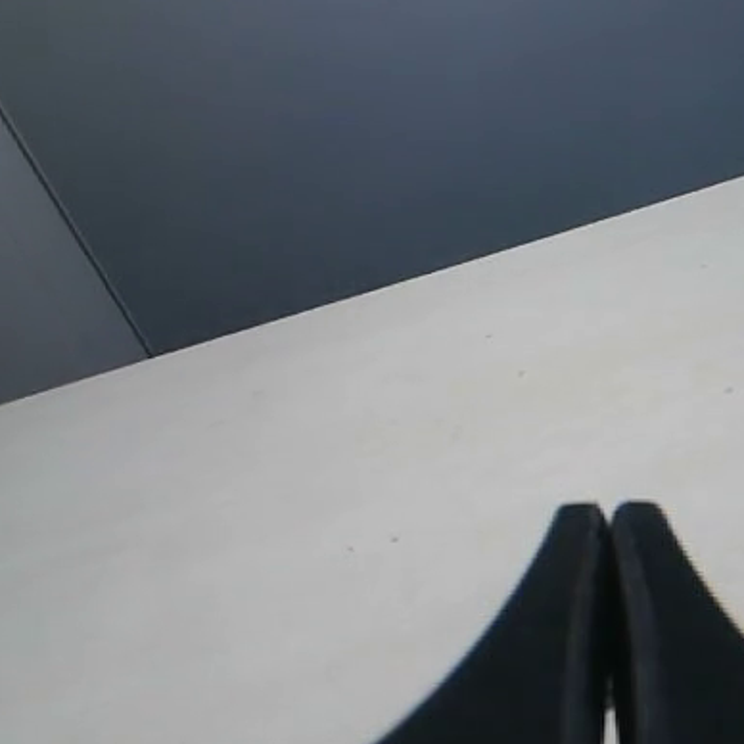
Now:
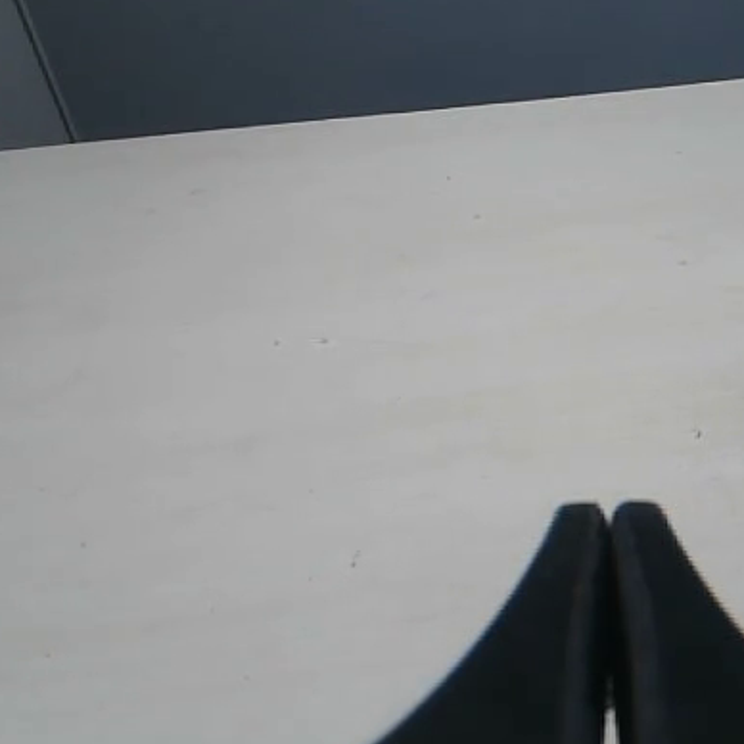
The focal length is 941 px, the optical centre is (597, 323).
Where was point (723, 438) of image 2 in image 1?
out of view
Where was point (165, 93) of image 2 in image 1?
[215, 278]
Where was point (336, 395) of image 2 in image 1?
[415, 599]
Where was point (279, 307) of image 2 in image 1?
[348, 508]
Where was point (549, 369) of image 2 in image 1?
hidden
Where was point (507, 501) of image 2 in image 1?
hidden
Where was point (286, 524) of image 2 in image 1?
out of view
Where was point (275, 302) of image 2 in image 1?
[344, 502]
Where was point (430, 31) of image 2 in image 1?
[450, 172]
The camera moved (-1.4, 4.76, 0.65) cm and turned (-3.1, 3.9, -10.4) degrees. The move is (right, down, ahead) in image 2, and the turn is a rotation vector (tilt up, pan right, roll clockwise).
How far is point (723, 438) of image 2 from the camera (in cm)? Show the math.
Match in image 1: out of view, so can't triangulate
Depth by eye ≈ 37.4 cm
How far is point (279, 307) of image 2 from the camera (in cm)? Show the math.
Match in image 1: (348, 508)
Lens distortion: small
Corrected for the turn = (348, 508) rotated by (3.1, -3.9, 10.4) degrees = (255, 405)
Shift in y = 405 − 307 = 98 px
Pixels from centre = 405 − 323 = 82 px
Depth = (focal length × move down − pixels from centre × move ahead) ÷ shift = (941 × 4.76 − 82 × 0.65) ÷ 98 = (4479.16 − 53.3) ÷ 98 = 4425.86 ÷ 98 = 45.2 cm
